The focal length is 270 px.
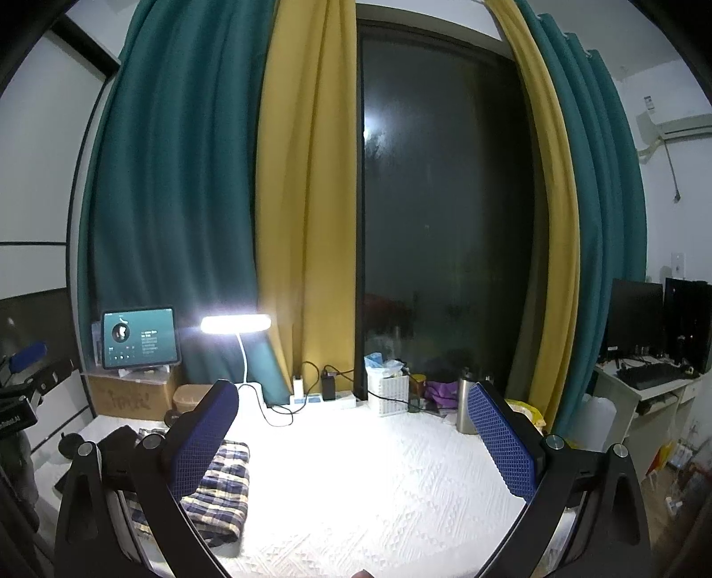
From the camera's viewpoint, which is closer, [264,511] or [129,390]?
[264,511]

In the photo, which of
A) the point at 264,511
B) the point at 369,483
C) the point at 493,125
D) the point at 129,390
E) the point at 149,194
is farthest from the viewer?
the point at 493,125

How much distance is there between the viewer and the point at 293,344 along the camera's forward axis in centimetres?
73.4

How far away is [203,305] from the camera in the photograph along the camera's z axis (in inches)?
25.51

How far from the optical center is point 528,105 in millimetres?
603

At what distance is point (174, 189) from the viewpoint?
22.21 inches

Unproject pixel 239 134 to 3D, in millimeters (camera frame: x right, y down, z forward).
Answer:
(-277, -410, 532)

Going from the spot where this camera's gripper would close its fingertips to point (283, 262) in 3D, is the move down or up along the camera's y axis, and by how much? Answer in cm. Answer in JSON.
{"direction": "up", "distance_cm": 13.6}

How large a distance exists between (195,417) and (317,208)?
0.619m

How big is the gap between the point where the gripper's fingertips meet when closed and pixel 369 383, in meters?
0.575

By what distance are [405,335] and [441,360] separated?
15.2 centimetres

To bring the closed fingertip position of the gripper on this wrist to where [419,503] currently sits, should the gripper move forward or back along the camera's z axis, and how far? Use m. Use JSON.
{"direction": "forward", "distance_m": 0.234}

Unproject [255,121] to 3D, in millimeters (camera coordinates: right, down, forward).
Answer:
(-249, -462, 551)

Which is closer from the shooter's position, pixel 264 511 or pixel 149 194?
pixel 264 511

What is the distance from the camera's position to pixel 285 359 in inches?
28.32

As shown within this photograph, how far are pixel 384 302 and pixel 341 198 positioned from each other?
294 mm

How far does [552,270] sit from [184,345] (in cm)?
106.7

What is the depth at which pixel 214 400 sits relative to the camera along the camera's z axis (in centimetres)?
8.5

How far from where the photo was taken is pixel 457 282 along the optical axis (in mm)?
775

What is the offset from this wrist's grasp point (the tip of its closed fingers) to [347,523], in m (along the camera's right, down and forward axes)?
(-0.012, 0.311, 0.205)

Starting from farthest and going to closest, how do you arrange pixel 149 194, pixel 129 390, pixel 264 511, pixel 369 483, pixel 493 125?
pixel 493 125, pixel 149 194, pixel 129 390, pixel 369 483, pixel 264 511

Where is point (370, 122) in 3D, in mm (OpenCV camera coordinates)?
(44, -495, 631)

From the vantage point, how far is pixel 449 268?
0.763 metres

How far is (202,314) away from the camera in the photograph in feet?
2.132

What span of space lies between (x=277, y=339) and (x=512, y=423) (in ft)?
2.104

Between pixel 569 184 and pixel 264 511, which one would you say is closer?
pixel 264 511

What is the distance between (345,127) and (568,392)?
3.417 feet
